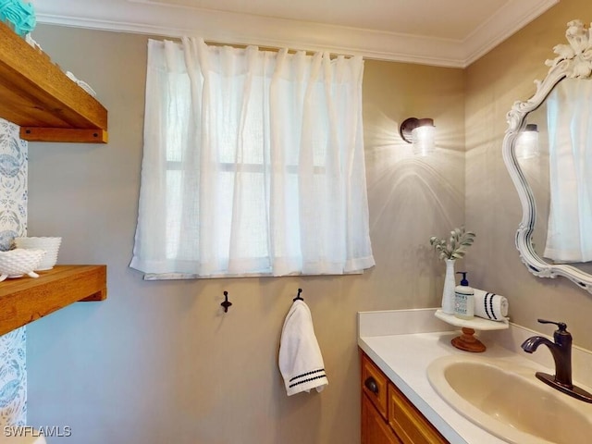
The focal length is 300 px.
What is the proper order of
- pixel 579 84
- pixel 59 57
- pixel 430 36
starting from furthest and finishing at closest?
pixel 430 36, pixel 59 57, pixel 579 84

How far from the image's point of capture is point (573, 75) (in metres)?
1.09

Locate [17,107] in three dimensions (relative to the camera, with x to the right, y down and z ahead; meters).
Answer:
(-0.98, -0.40, 1.04)

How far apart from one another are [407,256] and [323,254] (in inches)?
19.3

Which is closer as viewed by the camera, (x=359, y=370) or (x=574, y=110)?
(x=574, y=110)

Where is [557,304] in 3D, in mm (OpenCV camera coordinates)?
(1031, 327, 1166)

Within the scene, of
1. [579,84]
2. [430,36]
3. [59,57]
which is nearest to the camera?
[579,84]

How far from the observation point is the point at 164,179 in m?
1.34

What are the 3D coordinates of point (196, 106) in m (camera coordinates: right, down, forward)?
(-0.45, -0.52, 1.34)

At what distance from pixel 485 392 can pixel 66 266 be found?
1.79m

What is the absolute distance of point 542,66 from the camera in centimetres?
122

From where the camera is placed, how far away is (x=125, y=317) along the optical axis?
4.39 feet

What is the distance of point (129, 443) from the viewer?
1341 millimetres

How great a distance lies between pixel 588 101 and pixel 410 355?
3.86 ft

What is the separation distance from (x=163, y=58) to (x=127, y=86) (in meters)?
0.21

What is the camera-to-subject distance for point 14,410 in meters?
1.20

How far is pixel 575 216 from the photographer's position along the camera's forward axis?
1.10 meters

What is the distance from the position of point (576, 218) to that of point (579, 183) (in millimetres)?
130

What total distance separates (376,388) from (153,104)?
163 centimetres

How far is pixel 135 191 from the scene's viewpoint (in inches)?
53.2

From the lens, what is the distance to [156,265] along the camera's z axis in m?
1.31

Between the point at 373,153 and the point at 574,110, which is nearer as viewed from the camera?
the point at 574,110

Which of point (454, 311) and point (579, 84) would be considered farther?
point (454, 311)
